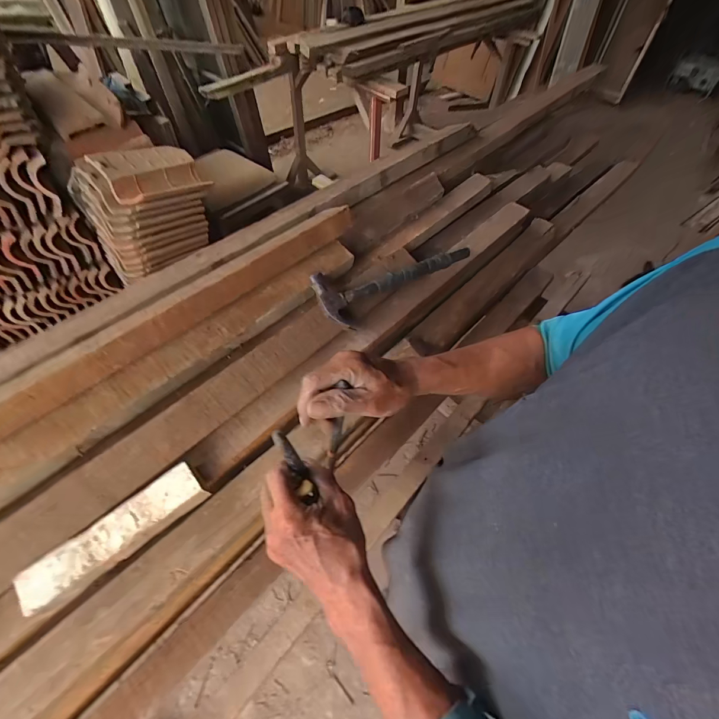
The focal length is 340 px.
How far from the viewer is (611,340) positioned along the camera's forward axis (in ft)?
0.900

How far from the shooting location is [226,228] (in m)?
1.810

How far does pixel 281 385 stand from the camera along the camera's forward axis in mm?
525

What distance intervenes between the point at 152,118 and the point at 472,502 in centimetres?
236.7

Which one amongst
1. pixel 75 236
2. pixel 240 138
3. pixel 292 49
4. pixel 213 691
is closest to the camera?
pixel 213 691

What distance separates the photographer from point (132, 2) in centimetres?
142.8

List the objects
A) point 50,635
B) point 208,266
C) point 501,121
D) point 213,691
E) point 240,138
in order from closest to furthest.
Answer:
1. point 50,635
2. point 213,691
3. point 208,266
4. point 501,121
5. point 240,138

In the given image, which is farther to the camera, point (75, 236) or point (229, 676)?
point (75, 236)

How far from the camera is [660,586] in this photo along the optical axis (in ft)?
0.481

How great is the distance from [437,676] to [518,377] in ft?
1.015

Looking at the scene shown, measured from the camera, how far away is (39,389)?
0.402 meters

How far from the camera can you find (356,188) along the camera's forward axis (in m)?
0.777

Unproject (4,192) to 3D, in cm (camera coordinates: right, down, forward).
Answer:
(-111.5, -52.4, 106.7)

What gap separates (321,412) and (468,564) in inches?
7.13

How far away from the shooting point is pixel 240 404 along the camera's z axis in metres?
0.497

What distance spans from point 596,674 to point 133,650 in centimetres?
53.6

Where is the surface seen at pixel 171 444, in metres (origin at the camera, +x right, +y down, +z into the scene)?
(-0.251, 0.114, 0.454)

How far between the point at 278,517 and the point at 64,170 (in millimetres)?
1470

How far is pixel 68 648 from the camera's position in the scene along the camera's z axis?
36.0 cm

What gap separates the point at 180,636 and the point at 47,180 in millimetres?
1411

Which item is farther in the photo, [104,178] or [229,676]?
[104,178]

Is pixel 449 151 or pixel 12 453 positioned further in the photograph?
pixel 449 151

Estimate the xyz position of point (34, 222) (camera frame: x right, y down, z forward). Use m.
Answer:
(-1.116, -0.471, 1.167)
